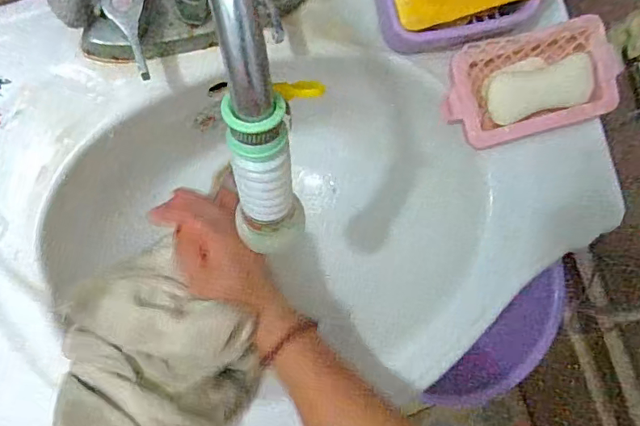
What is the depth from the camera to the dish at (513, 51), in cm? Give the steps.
Edge pixels: (442, 111), (619, 61)
Actual span parallel to the image plane ≈ 15.4 cm
Span in the image = sqrt((619 - 442)^2 + (111 - 61)^2) = 184 px
Focal length ≈ 500 px
Depth = focal length * actual span / span in the image = 500 * 15.4 / 184 = 41.8 cm
